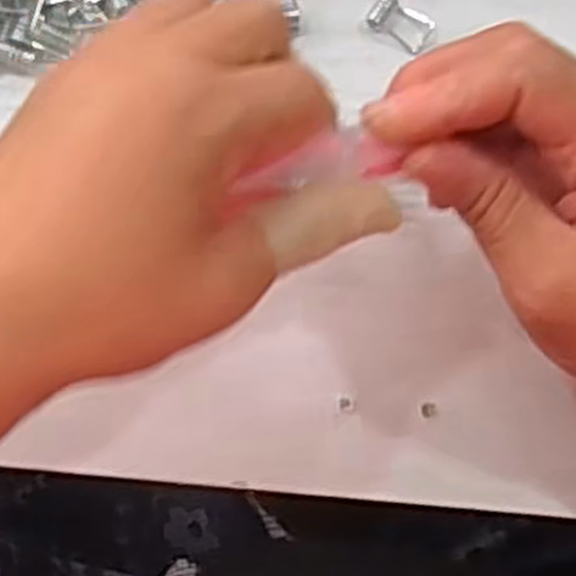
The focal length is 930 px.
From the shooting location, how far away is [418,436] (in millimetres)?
305

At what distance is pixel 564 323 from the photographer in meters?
0.243

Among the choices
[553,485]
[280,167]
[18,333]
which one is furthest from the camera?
[553,485]

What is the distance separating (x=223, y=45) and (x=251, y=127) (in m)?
0.023

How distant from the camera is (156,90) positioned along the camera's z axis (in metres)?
0.217

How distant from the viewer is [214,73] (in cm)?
22.2

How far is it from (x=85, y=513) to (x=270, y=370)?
18.9 cm

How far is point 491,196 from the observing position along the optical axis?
0.248 metres

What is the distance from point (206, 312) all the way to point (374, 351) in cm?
9.5

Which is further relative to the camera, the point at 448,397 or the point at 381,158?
the point at 448,397

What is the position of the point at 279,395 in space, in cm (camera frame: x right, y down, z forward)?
(-0.3, 3.5, 30.9)

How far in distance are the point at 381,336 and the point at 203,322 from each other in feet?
0.315

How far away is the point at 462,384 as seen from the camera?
1.015ft

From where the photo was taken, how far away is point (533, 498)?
303 millimetres

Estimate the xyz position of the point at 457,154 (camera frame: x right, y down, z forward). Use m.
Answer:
(0.045, -0.035, 0.244)

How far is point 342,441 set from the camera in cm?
30.4

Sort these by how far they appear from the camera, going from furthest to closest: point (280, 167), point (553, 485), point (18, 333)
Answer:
point (553, 485) → point (280, 167) → point (18, 333)

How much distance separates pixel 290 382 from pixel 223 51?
0.122 metres

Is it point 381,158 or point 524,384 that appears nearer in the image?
point 381,158

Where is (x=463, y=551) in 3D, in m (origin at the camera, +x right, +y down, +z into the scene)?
(0.085, 0.126, 0.464)

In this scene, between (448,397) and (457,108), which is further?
(448,397)

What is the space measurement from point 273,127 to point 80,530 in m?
0.281

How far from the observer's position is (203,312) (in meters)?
0.229
